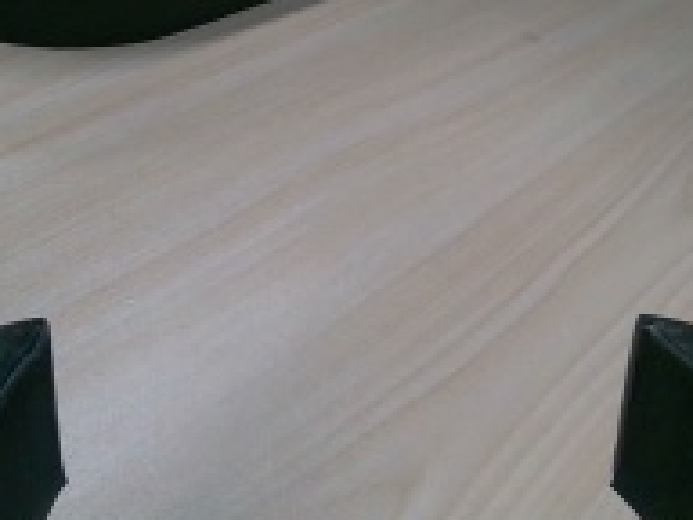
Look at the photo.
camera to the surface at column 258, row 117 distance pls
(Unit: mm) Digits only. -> 220
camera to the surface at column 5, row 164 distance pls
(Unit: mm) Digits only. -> 183
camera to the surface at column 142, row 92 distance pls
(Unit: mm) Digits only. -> 213
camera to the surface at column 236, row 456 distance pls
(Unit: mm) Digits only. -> 157
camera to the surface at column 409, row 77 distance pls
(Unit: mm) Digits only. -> 254
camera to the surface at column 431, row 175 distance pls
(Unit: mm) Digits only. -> 228
